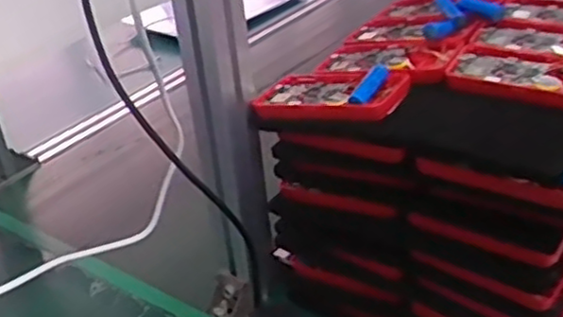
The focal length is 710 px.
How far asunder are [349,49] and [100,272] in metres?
0.34

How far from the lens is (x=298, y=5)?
152.7 centimetres

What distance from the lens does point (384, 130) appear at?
0.54 m

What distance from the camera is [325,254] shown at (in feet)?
2.13

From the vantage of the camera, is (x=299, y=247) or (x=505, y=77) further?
(x=299, y=247)

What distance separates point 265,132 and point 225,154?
4.3 cm

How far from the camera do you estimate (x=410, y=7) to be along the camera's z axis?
2.443 ft

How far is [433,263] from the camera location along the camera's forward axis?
0.58 meters

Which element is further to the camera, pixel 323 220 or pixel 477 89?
pixel 323 220

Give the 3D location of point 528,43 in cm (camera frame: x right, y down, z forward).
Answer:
(20.9, -9.7, 60.5)

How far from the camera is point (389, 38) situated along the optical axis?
68.4 centimetres

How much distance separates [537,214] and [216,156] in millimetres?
272

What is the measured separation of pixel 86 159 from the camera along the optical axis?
41.05 inches

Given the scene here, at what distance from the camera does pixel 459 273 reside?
562 mm

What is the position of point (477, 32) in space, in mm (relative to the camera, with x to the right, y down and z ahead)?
(172, -110, 628)

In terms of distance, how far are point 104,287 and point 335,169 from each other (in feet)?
0.97

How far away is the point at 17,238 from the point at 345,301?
0.40m

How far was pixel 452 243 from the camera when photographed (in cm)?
56.5

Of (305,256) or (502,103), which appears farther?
(305,256)

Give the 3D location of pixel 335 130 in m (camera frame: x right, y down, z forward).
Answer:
(0.043, -0.022, 0.559)

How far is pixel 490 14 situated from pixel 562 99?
0.476 ft
